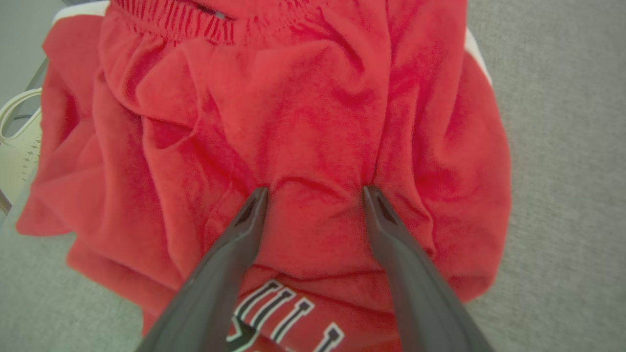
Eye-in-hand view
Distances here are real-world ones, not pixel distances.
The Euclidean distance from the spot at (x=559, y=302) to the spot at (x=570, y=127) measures 3 inches.
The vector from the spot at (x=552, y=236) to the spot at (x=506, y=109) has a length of 2 inches.
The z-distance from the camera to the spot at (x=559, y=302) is 3 inches.
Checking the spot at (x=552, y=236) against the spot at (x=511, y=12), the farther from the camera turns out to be the spot at (x=511, y=12).
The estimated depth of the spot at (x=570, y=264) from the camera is 3 inches.
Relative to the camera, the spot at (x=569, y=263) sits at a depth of 3 inches.
